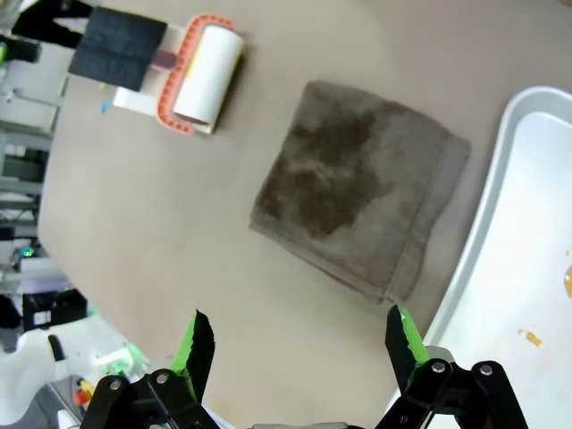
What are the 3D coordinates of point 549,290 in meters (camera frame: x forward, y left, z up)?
(0.197, -0.222, -0.054)

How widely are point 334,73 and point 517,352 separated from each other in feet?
1.024

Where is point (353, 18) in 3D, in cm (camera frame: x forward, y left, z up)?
(29.0, -7.9, 21.7)

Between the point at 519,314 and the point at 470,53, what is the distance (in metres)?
0.231

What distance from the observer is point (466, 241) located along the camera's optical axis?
0.232 meters

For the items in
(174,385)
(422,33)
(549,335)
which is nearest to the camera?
(174,385)

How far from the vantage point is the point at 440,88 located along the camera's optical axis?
0.249m

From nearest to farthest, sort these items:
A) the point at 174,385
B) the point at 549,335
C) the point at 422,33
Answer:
the point at 174,385 < the point at 549,335 < the point at 422,33

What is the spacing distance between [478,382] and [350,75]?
0.291m

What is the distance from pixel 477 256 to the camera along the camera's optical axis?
22.6 centimetres

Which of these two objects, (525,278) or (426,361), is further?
(525,278)

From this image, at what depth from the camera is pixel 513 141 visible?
21.0 cm

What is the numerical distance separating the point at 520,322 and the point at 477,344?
43 mm

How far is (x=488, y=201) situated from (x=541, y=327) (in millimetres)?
121

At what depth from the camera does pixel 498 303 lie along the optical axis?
0.223 metres

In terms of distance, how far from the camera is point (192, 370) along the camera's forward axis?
102 mm

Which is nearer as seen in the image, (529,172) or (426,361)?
(426,361)

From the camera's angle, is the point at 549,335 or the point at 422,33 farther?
the point at 422,33

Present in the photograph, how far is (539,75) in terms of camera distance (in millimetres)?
193

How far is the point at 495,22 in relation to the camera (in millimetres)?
209

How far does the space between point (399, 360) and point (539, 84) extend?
260mm

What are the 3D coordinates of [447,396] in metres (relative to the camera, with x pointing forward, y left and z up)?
(0.083, -0.053, -0.054)

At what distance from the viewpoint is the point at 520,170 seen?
0.210 metres
